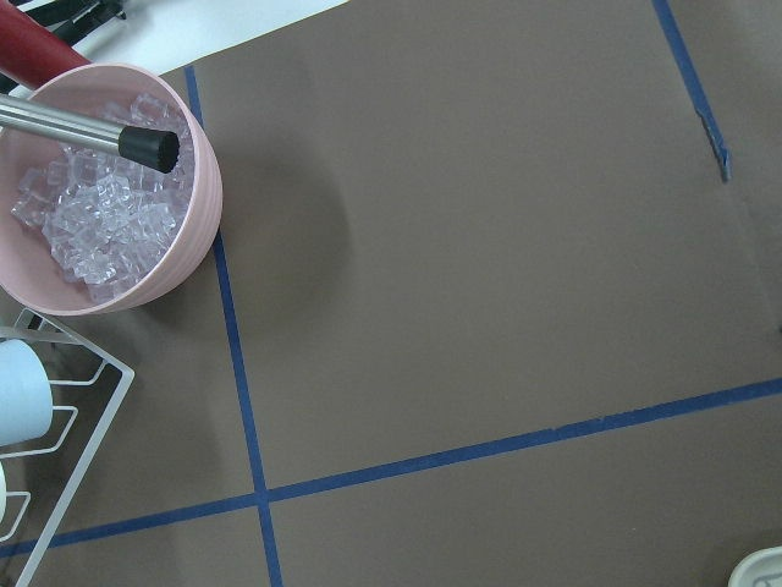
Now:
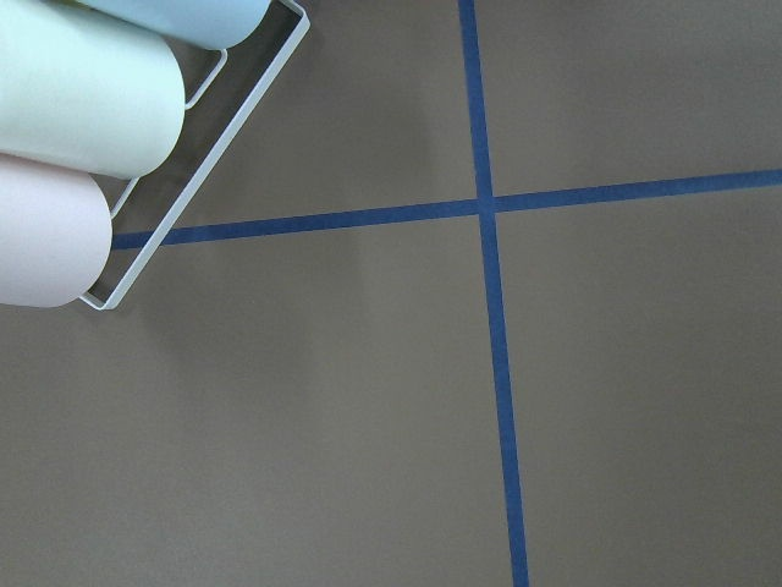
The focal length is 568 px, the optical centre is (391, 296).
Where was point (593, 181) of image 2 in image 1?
[337, 470]
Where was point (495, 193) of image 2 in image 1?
[268, 487]
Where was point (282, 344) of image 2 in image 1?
out of view
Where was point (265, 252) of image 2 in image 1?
[114, 549]
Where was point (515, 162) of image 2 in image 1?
[279, 460]
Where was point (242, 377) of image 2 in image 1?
out of view
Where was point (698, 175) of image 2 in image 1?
[417, 456]
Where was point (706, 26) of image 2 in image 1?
[406, 335]
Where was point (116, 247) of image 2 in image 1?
[20, 553]
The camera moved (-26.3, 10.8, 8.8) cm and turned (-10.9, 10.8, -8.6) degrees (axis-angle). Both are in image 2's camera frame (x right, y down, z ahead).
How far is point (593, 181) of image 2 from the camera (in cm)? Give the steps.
In image 1: (337, 470)
Lens distortion: small
Without the rotation = (337, 470) rotated by (10.9, -10.8, 8.6) degrees = (212, 344)
Parallax in x = 212 - 593 = -381 px
Pixels from centre = 212 - 391 = -179 px
Depth = (focal length * move right - pixels from centre * move ahead) / parallax = (568 * (-26.3) - (-179) * 8.8) / (-381) = (-14938.4 - (-1575.2)) / (-381) = -13363.2 / (-381) = 35.1 cm
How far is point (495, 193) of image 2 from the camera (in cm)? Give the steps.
In image 1: (268, 487)
Lens distortion: small
Without the rotation = (268, 487) rotated by (10.9, -10.8, 8.6) degrees = (137, 352)
Parallax in x = 137 - 495 = -358 px
Pixels from centre = 137 - 391 = -254 px
Depth = (focal length * move right - pixels from centre * move ahead) / parallax = (568 * (-26.3) - (-254) * 8.8) / (-358) = (-14938.4 - (-2235.2)) / (-358) = -12703.2 / (-358) = 35.5 cm
